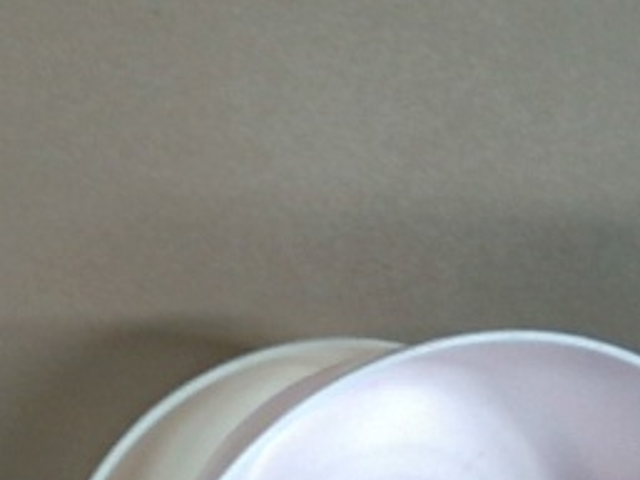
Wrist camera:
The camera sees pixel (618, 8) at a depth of 25.6 centimetres.
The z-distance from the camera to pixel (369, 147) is 23.8 centimetres.
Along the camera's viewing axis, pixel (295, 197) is 23.3 centimetres out.
